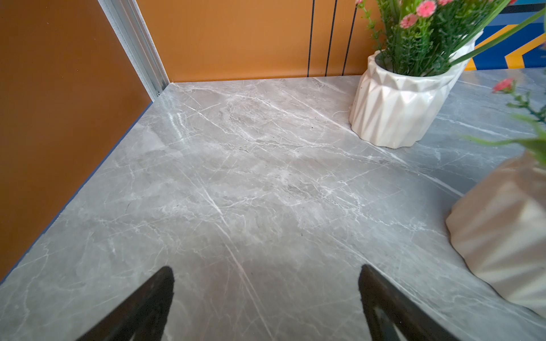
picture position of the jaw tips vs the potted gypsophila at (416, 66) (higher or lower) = Lower
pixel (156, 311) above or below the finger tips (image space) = Below
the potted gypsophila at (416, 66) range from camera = 18 cm
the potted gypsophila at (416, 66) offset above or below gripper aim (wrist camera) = Up by 9 cm
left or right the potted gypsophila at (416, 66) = Right
